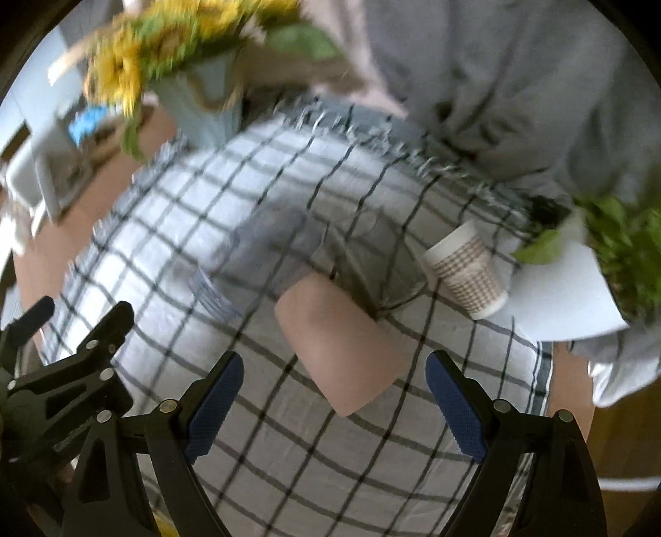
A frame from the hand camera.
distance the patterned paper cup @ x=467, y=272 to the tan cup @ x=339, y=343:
14.6 centimetres
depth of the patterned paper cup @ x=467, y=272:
22.8 centimetres
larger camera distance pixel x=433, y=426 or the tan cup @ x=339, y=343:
pixel x=433, y=426
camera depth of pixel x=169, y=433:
5.5 centimetres
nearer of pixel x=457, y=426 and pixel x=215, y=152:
pixel x=457, y=426
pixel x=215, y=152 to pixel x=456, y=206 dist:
37.3 centimetres
